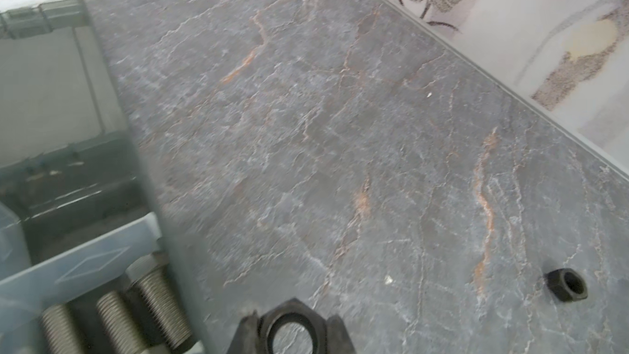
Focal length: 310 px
Estimate the black nut near x=566, y=282's real width, not how big it looks in the image.
about 1.1 inches
So how far away from us is the black nut near x=566, y=282 in this picture?
about 9.5 inches
